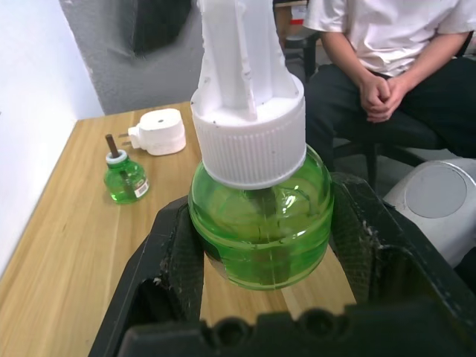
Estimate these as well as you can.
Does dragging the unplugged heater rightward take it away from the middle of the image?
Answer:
No
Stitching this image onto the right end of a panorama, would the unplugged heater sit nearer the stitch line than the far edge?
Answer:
Yes
